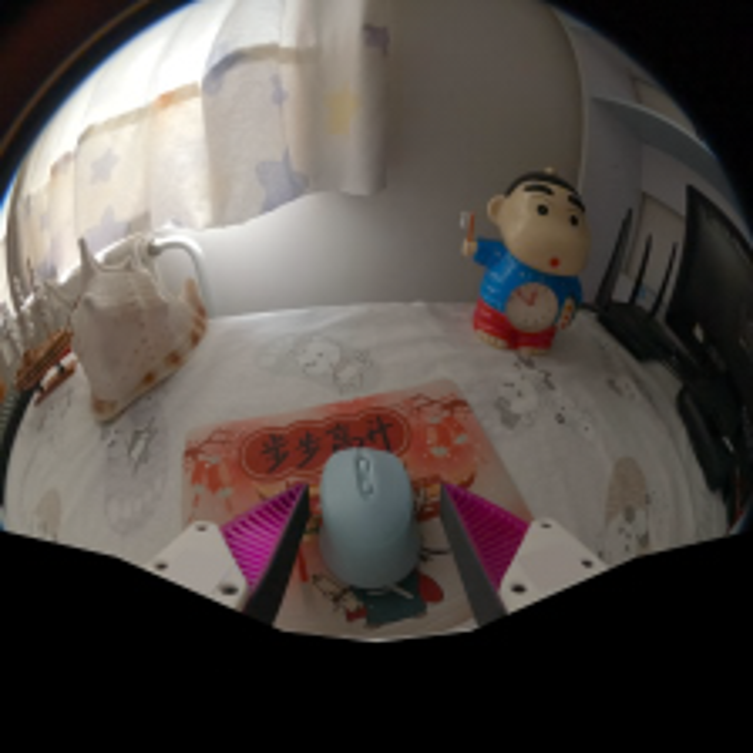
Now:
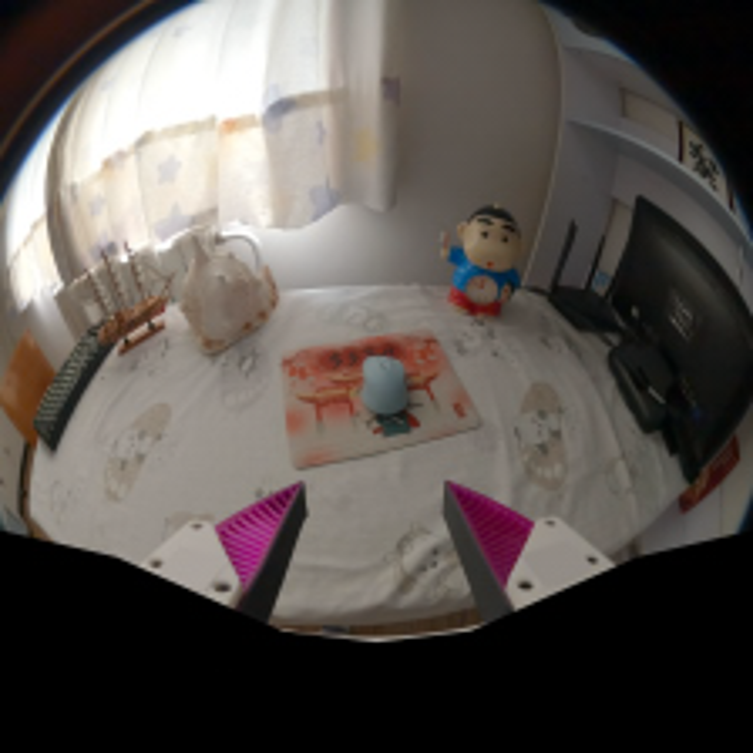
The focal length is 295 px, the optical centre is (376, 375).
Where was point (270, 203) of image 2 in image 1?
[207, 192]
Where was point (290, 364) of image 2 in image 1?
[196, 458]
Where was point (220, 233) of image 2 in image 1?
[153, 242]
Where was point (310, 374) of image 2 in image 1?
[227, 483]
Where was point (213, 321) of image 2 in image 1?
[95, 372]
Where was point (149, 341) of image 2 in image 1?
[59, 389]
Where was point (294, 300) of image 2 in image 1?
[226, 332]
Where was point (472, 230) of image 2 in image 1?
[517, 205]
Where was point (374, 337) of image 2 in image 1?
[350, 402]
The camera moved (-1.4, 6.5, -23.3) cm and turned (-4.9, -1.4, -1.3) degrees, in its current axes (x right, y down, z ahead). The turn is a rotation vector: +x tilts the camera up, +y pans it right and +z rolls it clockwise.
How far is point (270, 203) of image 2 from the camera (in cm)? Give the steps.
In image 1: (207, 192)
Lens distortion: too large to triangulate
Estimated depth ≈ 55.3 cm
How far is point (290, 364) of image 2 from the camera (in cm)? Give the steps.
In image 1: (196, 458)
Lens distortion: too large to triangulate
Estimated depth ≈ 44.9 cm
